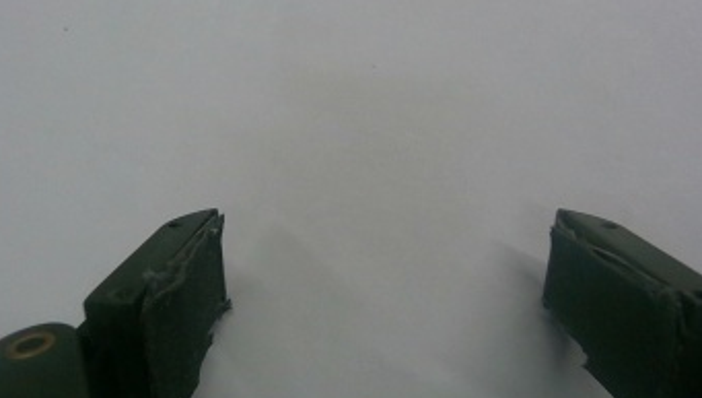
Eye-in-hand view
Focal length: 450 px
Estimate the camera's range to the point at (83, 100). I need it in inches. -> 5.5 in.
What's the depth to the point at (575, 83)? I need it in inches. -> 5.5 in.
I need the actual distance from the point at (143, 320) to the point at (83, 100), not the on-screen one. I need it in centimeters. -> 10.8 cm.
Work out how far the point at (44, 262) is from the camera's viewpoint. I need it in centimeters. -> 11.5 cm.
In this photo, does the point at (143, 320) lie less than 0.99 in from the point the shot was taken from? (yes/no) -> No.
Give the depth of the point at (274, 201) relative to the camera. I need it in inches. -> 4.9 in.
